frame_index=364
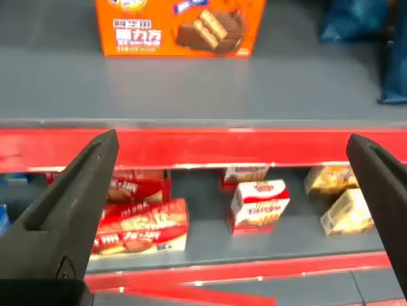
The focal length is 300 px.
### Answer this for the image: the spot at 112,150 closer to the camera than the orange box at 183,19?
Yes

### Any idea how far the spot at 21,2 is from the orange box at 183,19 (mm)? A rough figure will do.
224mm

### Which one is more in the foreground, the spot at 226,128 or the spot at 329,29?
The spot at 226,128

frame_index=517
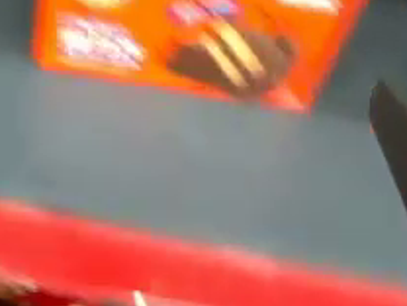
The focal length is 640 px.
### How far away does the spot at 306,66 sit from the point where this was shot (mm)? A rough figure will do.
370mm

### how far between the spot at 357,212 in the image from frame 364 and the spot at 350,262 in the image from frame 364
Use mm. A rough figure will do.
136mm

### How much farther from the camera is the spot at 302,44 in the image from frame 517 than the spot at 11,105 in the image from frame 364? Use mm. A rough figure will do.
98mm

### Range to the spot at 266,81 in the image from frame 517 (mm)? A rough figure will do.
378mm

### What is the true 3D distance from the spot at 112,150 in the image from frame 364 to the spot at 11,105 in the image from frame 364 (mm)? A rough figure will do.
199mm

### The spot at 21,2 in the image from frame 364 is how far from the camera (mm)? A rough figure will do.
372mm

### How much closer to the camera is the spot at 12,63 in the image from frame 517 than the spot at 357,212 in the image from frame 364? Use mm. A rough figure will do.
215mm

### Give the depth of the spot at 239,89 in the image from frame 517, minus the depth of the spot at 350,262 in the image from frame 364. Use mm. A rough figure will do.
-264mm

